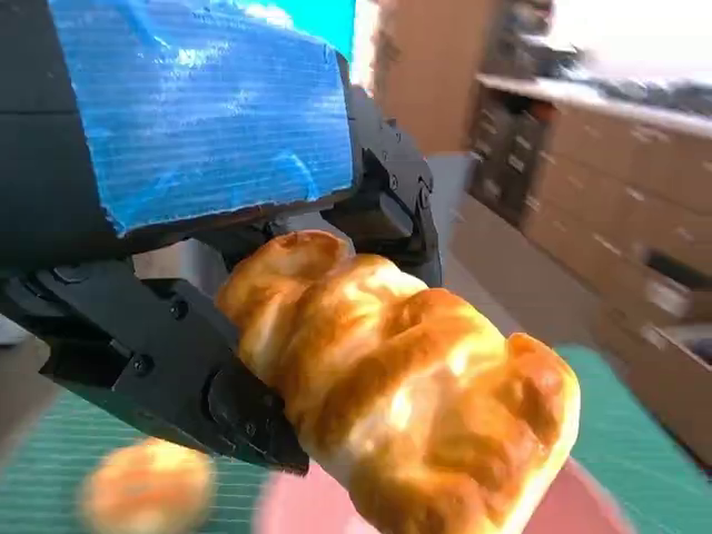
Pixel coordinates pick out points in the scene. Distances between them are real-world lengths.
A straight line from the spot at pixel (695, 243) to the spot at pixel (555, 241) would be 0.66 m long.
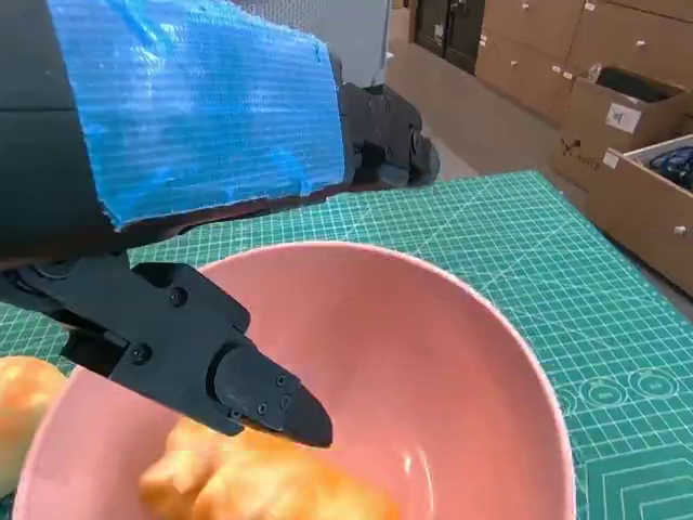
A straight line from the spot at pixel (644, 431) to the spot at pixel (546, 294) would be 0.11 m long.
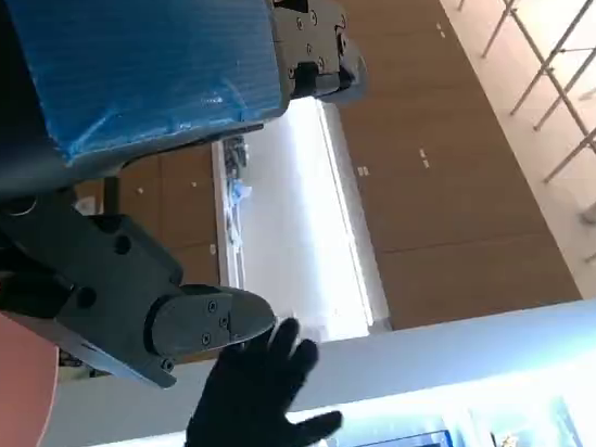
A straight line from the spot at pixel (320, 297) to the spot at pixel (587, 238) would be 1.63 m long.
